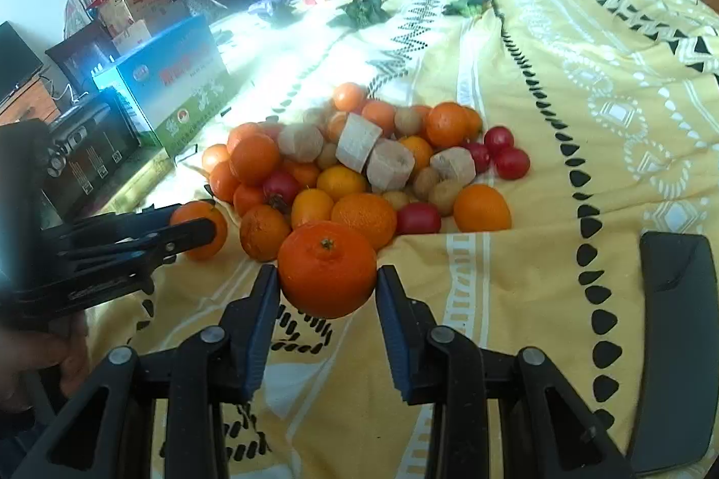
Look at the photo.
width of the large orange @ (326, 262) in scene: 3.7 cm
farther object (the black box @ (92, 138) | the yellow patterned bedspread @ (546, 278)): the black box
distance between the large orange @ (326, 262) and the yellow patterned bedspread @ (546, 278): 14.0 cm
